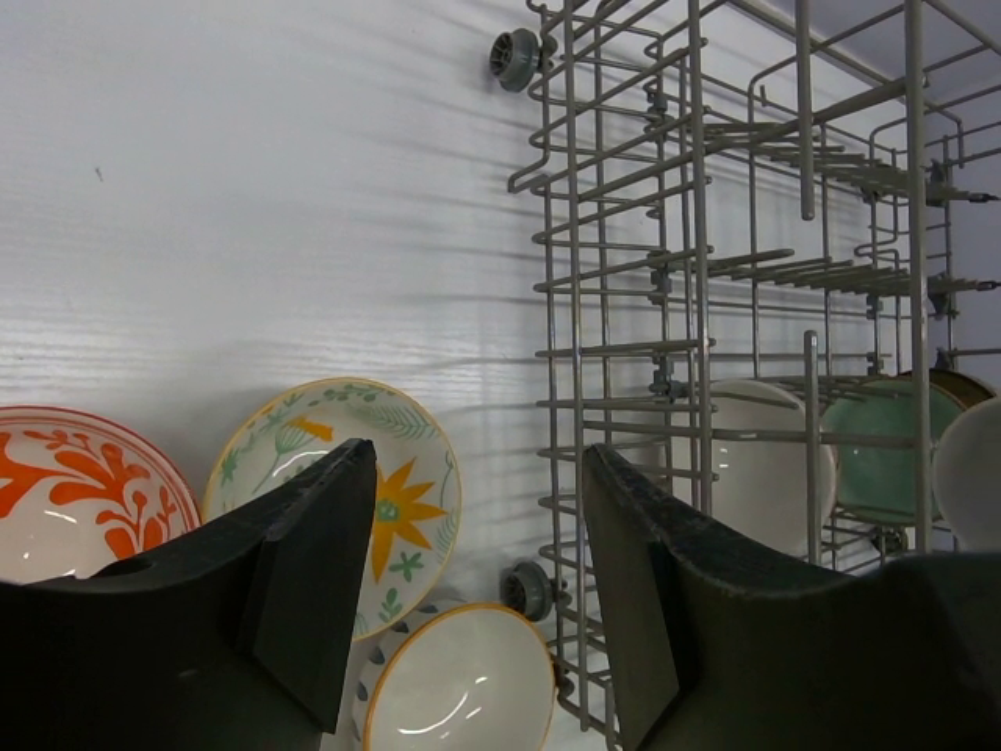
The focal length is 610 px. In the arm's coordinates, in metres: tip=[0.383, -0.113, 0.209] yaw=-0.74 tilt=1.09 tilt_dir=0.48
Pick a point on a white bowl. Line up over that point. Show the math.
White bowl: at (457, 679)
Spot straight below the gripper: (287, 447)
Offset right in the picture ~ 0.099 m
Offset up in the picture ~ -0.133 m
Picture right, in the arm's axes = (cos(yaw), sin(yaw)) = (cos(-0.74), sin(-0.74)) = (0.738, -0.674)
Picture up, in the arm's axes = (-sin(yaw), cos(yaw)) = (0.674, 0.738)
Move = offset right * picture right + offset up * picture up = 0.099 * (0.738, -0.674) + (-0.133) * (0.674, 0.738) = (-0.017, -0.165) m
New position = tip + move = (0.383, -0.113) + (-0.017, -0.165) = (0.366, -0.278) m
Length of the move = sqrt((-0.017)**2 + (-0.165)**2) = 0.166 m
Already lined up (within 0.02 m)? 0.166 >= 0.02, so no
